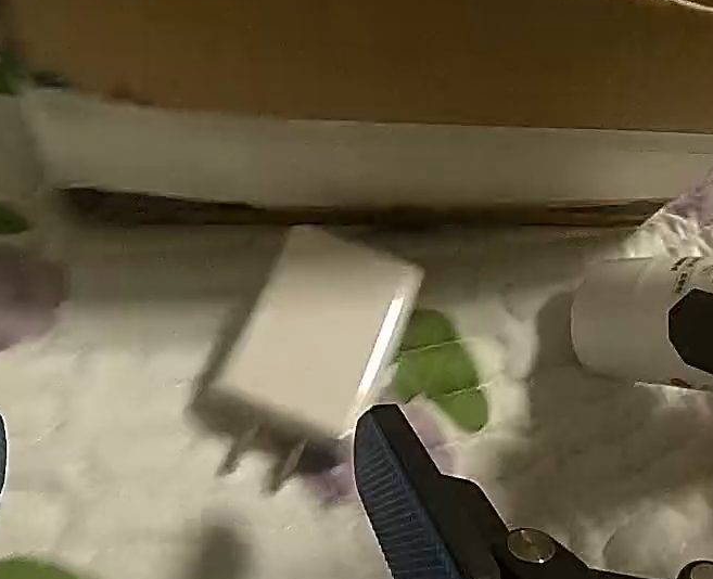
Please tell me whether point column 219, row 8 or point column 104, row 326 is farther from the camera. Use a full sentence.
Checking point column 219, row 8 against point column 104, row 326, the farther from the camera turns out to be point column 104, row 326.
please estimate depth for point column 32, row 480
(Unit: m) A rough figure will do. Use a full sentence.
Point column 32, row 480 lies at roughly 0.14 m from the camera.
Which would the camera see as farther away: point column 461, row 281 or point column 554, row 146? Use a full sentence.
Seen from the camera, of point column 461, row 281 and point column 554, row 146 the further one is point column 461, row 281.
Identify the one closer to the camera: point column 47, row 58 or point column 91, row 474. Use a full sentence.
Of point column 47, row 58 and point column 91, row 474, the shallower in depth is point column 47, row 58.
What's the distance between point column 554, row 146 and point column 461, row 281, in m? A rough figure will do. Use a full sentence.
A string stretched from point column 554, row 146 to point column 461, row 281 would measure 0.05 m.
